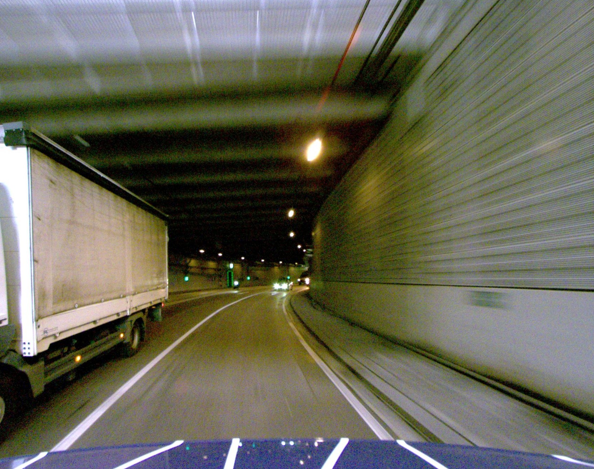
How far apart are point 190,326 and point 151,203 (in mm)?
6076

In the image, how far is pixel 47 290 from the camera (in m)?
2.95

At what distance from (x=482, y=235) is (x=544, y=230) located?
0.91 m

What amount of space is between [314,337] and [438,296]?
375 cm

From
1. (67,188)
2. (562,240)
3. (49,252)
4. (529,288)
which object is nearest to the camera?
(49,252)

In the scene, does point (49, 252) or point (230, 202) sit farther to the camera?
point (230, 202)

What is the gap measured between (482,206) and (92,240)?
519cm

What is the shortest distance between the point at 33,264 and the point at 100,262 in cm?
146

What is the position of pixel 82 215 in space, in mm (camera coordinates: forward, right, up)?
(3829, -2811, 276)

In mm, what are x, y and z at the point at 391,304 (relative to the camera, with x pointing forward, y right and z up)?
(7451, 1999, -1585)

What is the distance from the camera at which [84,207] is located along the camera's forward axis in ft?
12.7

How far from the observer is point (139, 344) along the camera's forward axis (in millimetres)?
5973

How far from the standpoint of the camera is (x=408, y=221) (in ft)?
22.5

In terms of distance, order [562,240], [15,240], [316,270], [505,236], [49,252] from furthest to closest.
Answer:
[316,270] > [505,236] > [562,240] > [49,252] > [15,240]

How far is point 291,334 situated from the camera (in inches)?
365

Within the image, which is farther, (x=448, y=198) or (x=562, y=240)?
(x=448, y=198)

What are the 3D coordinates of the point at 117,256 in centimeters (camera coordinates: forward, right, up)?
(479, -293, -33)

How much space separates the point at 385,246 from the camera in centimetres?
790

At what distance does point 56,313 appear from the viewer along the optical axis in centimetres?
307

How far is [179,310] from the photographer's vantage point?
1474 centimetres

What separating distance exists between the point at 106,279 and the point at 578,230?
18.0 ft

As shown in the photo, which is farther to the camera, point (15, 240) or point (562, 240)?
point (562, 240)

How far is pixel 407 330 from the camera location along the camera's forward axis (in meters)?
6.69
